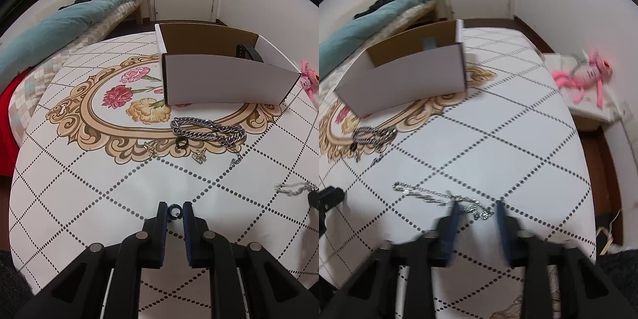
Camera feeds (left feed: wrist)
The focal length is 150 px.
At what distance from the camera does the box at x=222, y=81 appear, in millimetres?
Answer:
133
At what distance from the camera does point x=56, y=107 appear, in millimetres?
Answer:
193
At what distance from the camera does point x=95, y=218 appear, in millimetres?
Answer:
125
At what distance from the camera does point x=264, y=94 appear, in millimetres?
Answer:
145
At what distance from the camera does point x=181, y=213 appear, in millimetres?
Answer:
120
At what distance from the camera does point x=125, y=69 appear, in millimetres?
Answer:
207
